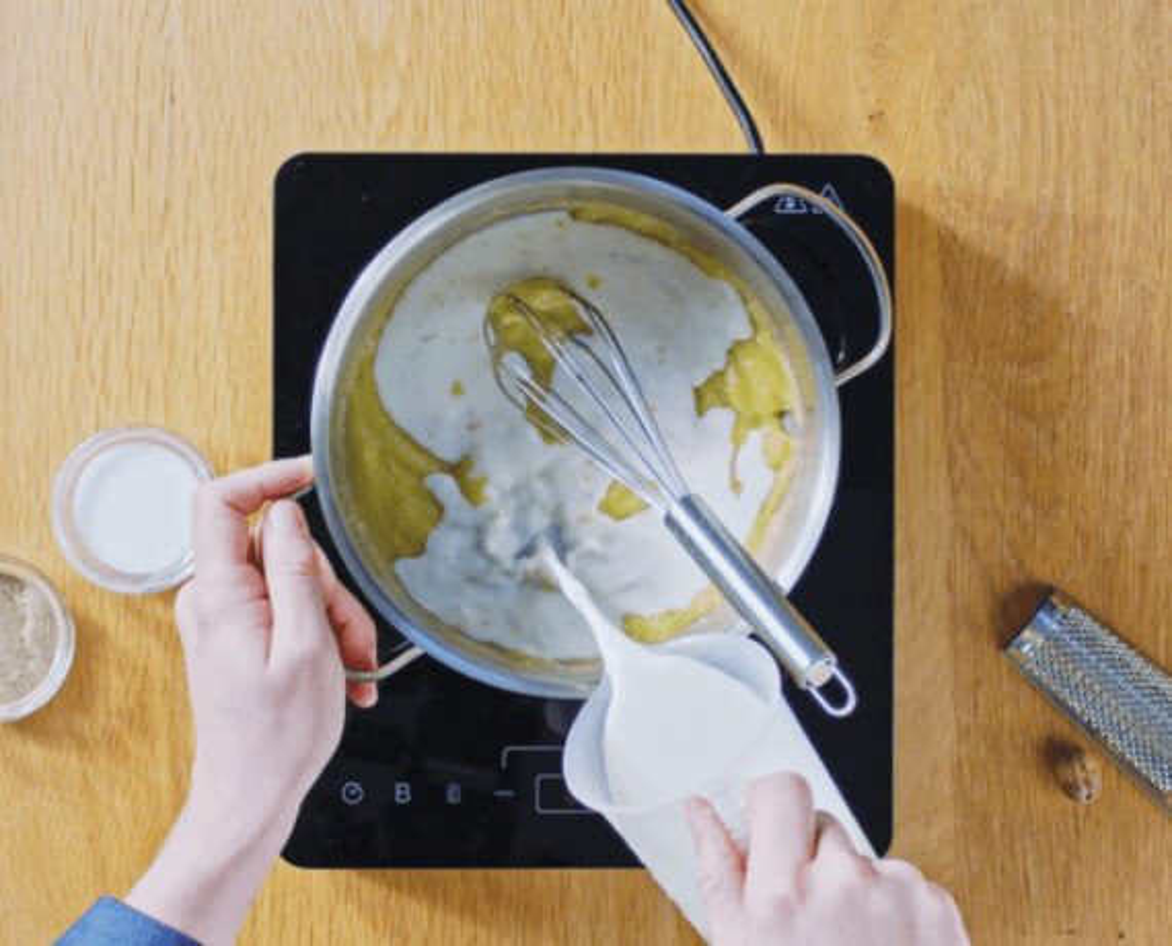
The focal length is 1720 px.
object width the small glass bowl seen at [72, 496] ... 8 cm
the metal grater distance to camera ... 81 cm
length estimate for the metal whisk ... 24 cm
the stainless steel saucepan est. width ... 26 cm
